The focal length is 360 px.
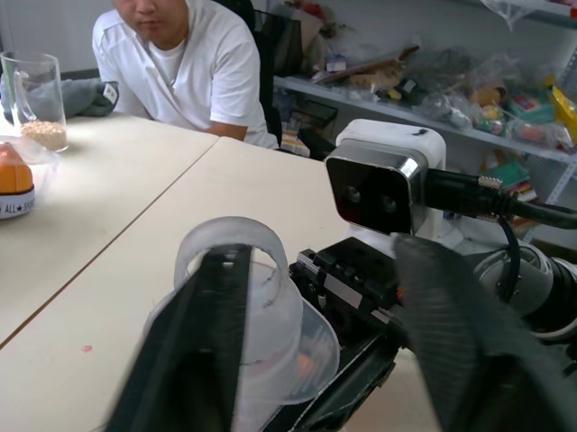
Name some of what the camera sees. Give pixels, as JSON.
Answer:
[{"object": "plunger ring", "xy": [231, 230]}]

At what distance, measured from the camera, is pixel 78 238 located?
36.3 centimetres

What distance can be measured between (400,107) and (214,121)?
86.6 cm

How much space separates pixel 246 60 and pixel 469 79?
1.026m

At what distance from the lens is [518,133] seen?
1.371m

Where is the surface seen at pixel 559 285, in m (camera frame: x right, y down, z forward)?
(0.200, 0.050, 0.261)

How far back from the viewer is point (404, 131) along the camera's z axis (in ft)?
0.492

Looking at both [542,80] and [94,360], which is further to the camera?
[542,80]

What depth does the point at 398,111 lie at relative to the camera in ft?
4.705

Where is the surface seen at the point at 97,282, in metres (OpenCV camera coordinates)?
(-0.175, 0.058, 0.320)

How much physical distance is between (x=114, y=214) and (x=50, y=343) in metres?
0.179

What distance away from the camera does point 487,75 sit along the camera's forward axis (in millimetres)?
1432

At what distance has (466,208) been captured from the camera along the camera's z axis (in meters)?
0.140

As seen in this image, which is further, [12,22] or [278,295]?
[12,22]

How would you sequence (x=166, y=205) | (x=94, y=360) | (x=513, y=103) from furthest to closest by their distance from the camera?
(x=513, y=103), (x=166, y=205), (x=94, y=360)

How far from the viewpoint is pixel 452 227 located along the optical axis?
8.94 inches

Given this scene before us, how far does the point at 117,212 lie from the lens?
0.413 metres

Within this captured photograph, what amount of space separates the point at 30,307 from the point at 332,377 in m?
0.280
